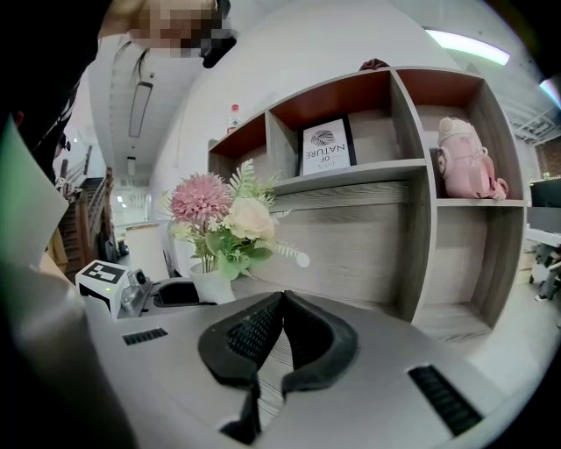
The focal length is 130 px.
* **the framed card seen at (326, 146) distance from viewpoint:** 0.333 m
* **distance from camera to point (320, 256):** 0.412 m
* **point (338, 294) depth value:** 0.378 m
* **point (280, 102) depth:** 0.278 m
* **point (255, 127) camera range:** 0.380 m
* **point (330, 236) camera depth:** 0.390 m
* **depth reading for point (292, 217):** 0.459 m
